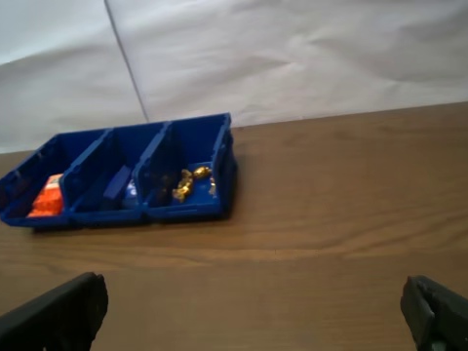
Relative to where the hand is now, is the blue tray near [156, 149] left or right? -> Left
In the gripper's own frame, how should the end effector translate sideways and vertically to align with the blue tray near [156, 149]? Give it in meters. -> 0.142 m to the left, 0.095 m down
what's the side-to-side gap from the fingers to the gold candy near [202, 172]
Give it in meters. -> 0.091 m to the left
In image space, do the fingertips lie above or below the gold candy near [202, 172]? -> Below
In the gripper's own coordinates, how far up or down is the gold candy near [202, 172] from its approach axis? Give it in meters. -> 0.149 m down
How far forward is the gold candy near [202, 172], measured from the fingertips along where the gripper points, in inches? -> 14.1 in
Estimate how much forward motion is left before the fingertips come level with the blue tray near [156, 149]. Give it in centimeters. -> 31.9 cm
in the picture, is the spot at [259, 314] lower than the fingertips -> Yes
